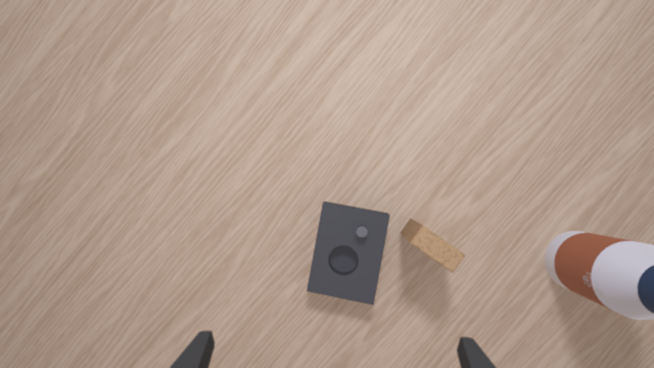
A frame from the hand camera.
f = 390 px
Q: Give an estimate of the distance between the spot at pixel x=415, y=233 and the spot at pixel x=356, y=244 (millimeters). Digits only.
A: 54
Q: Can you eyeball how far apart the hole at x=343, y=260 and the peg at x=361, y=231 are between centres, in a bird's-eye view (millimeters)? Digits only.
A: 27
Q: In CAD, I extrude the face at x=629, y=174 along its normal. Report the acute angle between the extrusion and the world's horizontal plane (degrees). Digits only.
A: 90
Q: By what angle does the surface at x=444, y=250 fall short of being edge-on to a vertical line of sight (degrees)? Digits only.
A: 90
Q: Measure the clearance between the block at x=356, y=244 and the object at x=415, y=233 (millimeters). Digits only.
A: 12
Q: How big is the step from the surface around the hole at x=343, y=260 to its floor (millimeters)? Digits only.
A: 12
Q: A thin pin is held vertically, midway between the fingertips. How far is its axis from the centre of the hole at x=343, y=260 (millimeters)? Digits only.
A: 8
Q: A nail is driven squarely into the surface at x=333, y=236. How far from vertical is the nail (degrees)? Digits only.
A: 0
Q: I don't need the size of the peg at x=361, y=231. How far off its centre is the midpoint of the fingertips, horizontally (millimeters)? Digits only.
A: 19
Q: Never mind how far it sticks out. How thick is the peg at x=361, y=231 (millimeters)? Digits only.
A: 8
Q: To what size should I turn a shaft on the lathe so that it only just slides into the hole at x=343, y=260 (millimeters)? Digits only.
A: 23
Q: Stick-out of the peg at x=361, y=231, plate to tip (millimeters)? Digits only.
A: 8
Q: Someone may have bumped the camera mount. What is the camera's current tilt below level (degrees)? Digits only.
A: 85
